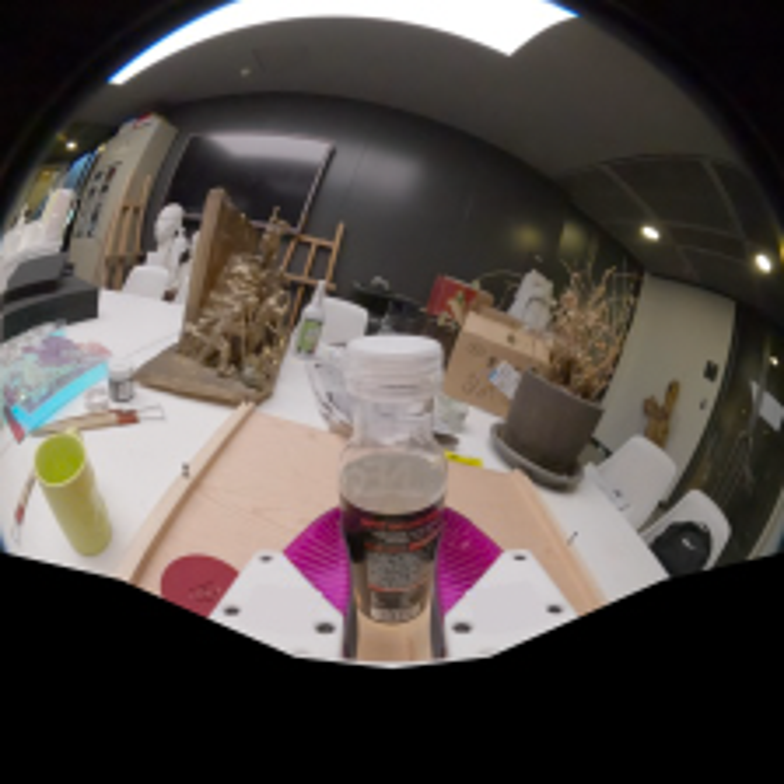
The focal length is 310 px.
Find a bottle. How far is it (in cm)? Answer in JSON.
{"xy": [393, 470], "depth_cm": 10.2}
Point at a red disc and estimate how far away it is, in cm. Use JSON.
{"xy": [197, 582], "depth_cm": 18.7}
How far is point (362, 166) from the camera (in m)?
2.02
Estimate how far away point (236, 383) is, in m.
0.51
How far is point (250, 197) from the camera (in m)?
1.91
